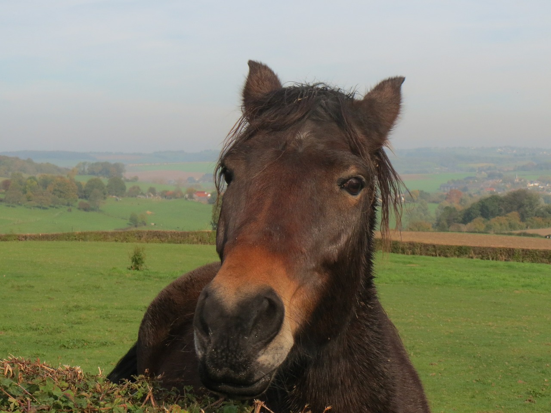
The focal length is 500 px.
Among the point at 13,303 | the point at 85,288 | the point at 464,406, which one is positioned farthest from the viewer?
the point at 85,288

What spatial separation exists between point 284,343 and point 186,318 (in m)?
2.68

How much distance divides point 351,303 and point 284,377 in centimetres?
58

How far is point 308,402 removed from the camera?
287 centimetres

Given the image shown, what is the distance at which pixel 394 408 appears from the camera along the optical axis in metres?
3.08

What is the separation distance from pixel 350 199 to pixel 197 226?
77.9 metres

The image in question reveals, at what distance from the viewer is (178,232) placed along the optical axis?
38.6 meters

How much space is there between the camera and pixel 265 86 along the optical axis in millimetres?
3748

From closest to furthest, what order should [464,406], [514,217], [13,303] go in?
[464,406] < [13,303] < [514,217]

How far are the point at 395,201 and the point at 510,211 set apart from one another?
244 feet

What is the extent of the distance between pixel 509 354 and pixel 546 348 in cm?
128

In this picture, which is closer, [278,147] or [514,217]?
[278,147]

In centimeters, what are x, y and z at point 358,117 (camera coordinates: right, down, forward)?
(53, -57, 322)

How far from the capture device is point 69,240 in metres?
35.0

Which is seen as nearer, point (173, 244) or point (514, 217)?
point (173, 244)

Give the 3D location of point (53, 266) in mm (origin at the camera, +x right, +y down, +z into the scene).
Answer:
(-9277, 2524, 20984)

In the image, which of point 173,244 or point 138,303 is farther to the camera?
point 173,244

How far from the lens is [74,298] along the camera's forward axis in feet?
49.7

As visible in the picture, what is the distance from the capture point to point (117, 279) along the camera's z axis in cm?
1909

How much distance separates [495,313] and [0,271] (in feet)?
58.0

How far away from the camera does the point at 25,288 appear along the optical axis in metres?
16.4

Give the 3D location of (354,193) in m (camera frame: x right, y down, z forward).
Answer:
(0.45, -0.07, 2.83)

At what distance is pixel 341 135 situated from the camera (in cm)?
299
